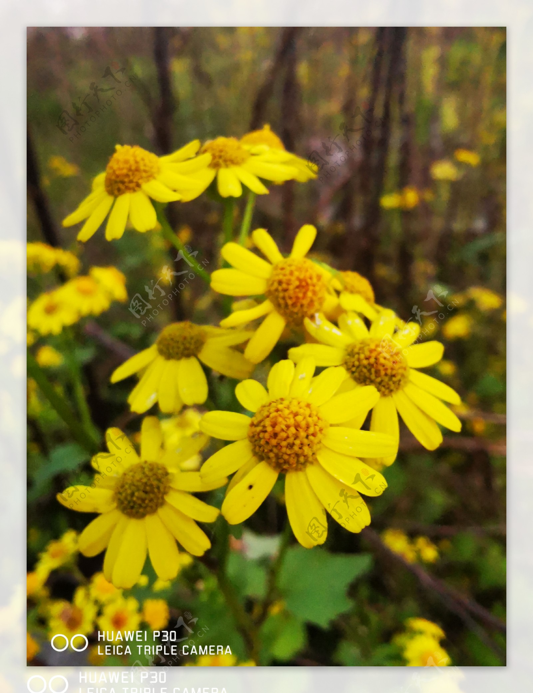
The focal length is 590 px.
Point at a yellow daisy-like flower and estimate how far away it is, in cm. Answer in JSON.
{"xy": [298, 450], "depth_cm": 7.2}
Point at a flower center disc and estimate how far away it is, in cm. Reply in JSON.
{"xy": [286, 434], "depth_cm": 7.2}
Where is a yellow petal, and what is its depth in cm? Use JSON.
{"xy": [304, 510], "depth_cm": 7.2}
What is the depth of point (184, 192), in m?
0.082
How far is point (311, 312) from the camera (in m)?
0.080
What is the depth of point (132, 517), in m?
0.080
